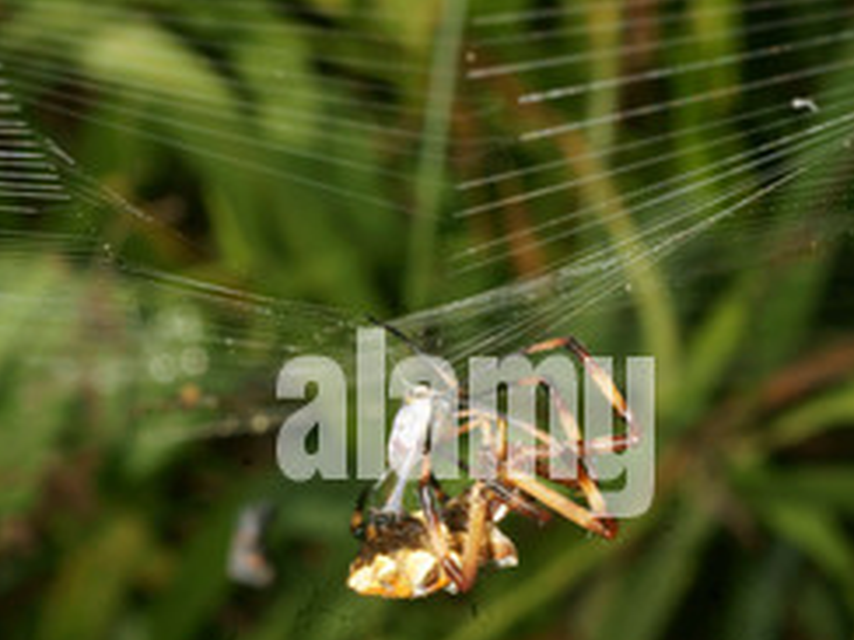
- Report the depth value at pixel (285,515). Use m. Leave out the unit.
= 0.341
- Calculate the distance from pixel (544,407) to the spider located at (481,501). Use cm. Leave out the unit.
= 1.2
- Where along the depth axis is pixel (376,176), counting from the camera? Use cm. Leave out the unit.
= 34.4
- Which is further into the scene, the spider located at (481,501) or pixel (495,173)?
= pixel (495,173)
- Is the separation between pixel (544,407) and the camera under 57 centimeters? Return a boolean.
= true
